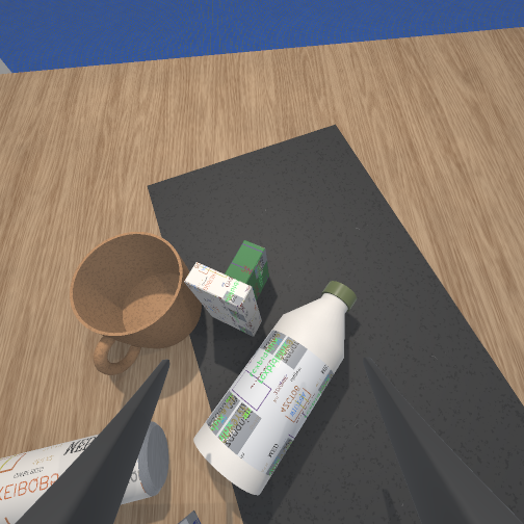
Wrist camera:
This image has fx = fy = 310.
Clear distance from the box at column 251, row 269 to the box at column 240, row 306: 0.007 metres
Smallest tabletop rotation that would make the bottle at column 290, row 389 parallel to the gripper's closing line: 54°
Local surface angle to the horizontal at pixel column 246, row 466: 26°
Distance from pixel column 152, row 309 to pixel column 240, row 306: 0.140 metres
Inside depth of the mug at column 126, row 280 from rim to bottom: 0.074 metres
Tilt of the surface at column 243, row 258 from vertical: 90°
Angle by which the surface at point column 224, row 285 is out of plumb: 90°
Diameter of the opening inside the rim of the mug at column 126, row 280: 0.087 metres
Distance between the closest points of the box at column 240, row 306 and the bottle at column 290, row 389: 0.017 metres
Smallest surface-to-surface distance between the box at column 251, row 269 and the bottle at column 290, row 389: 0.036 metres
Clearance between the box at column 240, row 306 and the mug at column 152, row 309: 0.008 metres
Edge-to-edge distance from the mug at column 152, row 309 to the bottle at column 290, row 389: 0.068 metres
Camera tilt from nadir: 26°
